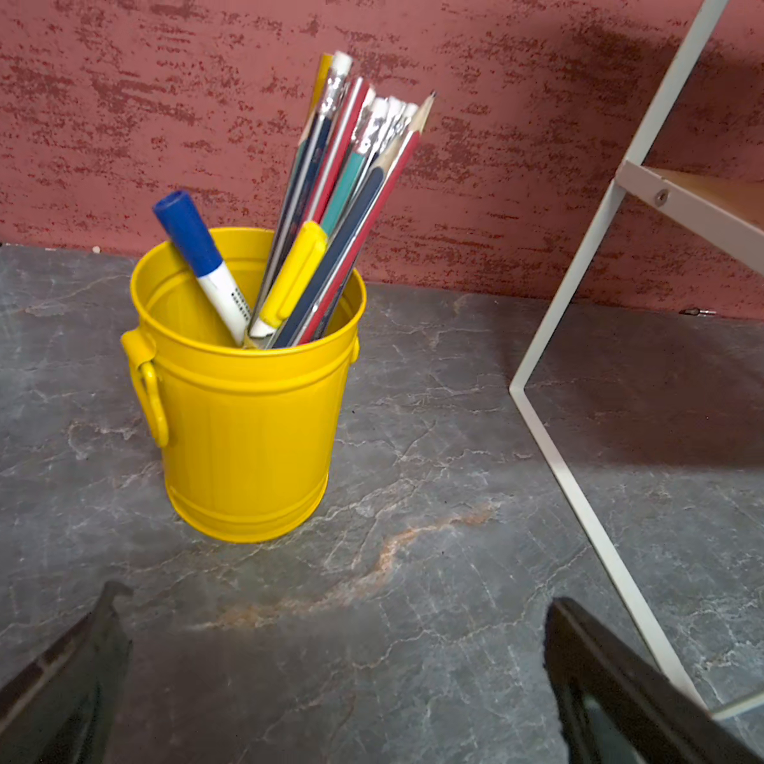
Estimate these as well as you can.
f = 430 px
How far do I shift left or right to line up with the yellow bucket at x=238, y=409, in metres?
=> left 0.035 m
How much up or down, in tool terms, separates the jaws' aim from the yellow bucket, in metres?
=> up 0.007 m
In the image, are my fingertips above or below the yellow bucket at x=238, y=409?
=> below
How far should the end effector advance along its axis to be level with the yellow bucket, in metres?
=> 0.075 m
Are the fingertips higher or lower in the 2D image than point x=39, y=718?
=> higher
